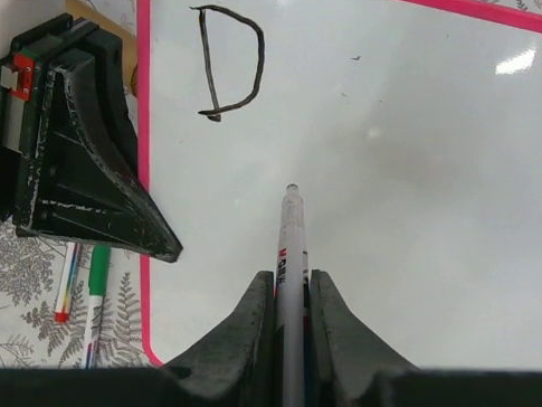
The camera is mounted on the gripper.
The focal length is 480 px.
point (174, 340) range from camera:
321 mm
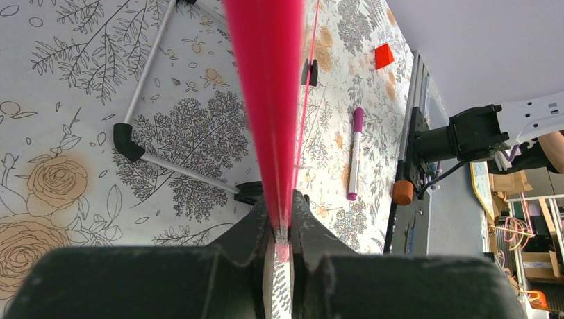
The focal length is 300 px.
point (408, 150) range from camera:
545 mm
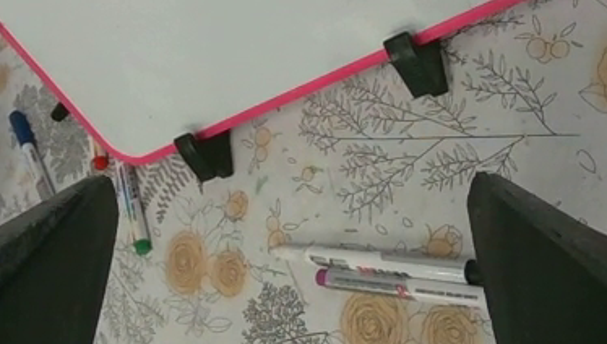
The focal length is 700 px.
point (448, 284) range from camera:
319 mm
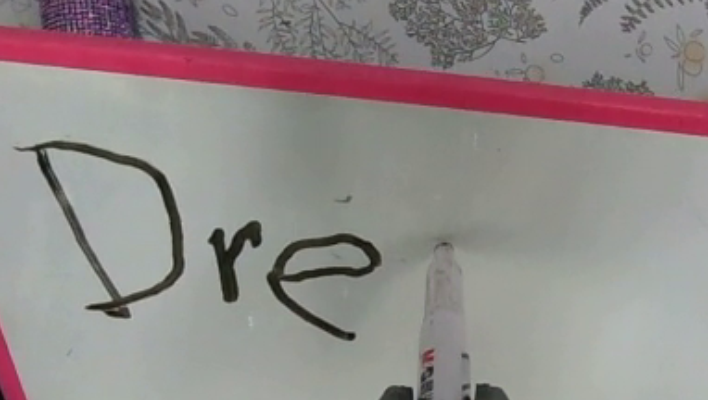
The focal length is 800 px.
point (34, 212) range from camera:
200 mm
